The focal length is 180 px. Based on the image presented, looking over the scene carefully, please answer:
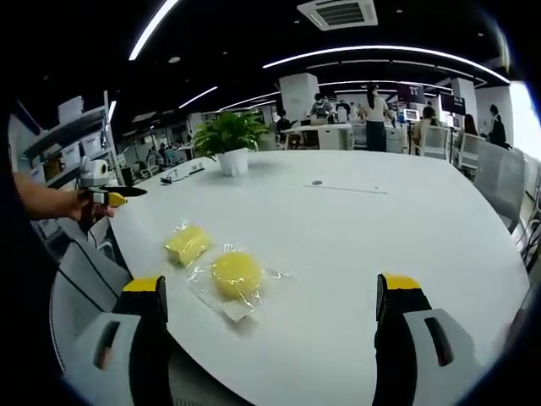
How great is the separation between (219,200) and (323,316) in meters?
0.519

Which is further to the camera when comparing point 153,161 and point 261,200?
point 153,161

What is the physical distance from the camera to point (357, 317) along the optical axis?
17.8 cm

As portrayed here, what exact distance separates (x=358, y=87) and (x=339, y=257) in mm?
6943

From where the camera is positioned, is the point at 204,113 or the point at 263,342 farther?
the point at 204,113

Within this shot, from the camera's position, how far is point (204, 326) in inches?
7.76

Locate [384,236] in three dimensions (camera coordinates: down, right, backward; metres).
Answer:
(0.074, 0.229, -0.307)

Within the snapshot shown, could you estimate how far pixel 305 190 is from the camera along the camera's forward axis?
57.7 cm

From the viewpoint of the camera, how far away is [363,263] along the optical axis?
0.261 meters

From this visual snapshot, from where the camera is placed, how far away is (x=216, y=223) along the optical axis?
47.3 cm

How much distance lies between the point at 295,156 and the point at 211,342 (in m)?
1.041

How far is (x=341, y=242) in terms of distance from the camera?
12.79 inches

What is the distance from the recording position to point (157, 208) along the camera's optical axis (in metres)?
0.674

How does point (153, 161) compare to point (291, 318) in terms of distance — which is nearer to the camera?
point (291, 318)

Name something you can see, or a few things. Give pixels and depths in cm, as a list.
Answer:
- white worktop (355, 228): 35.1 cm
- round block (235, 275): 24.1 cm

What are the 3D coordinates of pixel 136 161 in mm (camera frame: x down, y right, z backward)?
(-1457, -5055, -5143)

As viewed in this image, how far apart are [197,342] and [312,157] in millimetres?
966

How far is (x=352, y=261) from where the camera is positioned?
10.73 inches
